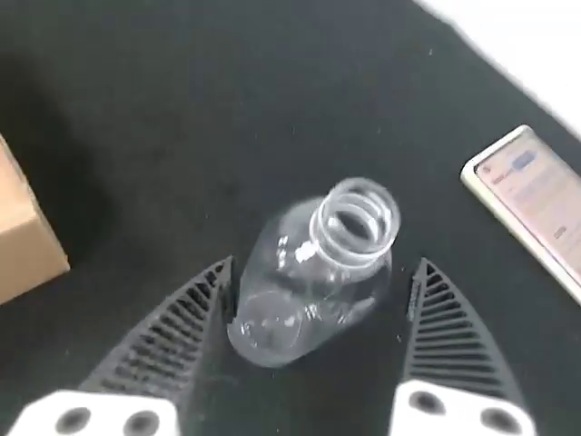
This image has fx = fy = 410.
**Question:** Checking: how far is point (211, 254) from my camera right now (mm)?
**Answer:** I'd estimate 202 mm.

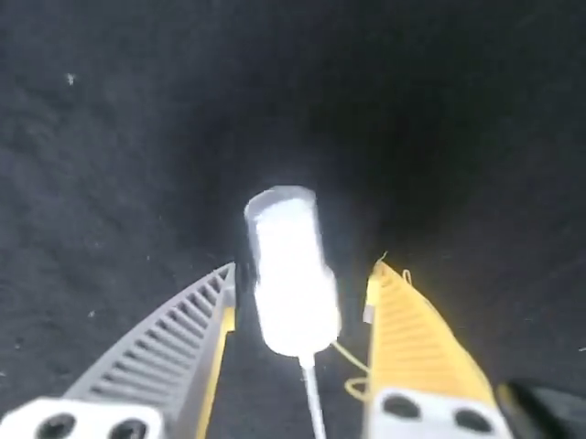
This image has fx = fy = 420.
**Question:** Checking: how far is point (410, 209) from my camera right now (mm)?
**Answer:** I'd estimate 139 mm.

